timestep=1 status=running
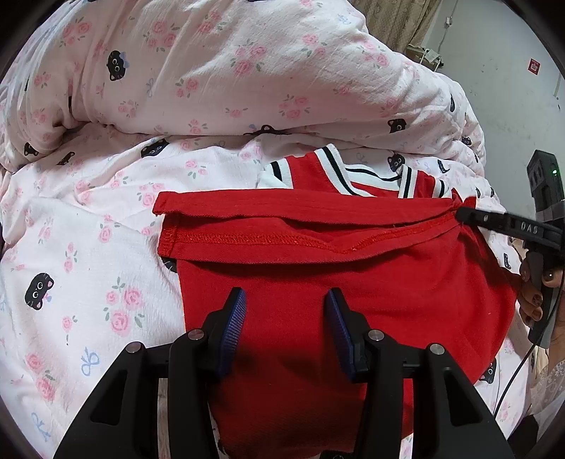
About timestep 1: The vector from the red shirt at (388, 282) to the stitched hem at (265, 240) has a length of 0.087 m.
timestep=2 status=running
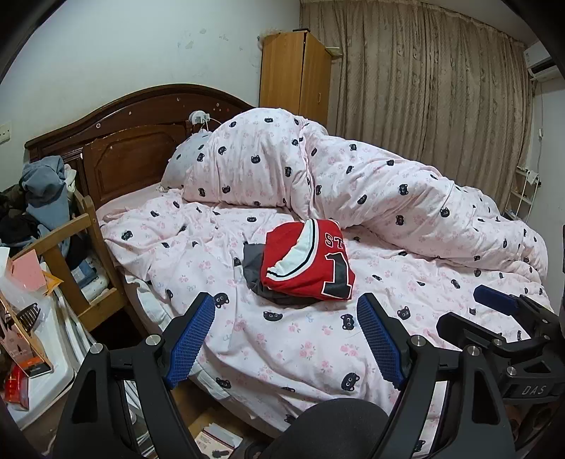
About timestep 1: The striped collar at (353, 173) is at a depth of 0.202 m.
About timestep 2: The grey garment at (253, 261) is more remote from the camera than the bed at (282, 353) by 0.137 m.
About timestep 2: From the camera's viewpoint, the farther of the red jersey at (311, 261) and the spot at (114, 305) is the spot at (114, 305).
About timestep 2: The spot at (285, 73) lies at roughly 1.448 m from the camera.
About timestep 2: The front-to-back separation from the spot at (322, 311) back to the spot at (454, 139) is 1.079 m.
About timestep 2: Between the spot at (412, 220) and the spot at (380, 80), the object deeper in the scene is the spot at (380, 80).
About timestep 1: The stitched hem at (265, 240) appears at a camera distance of 0.120 m.
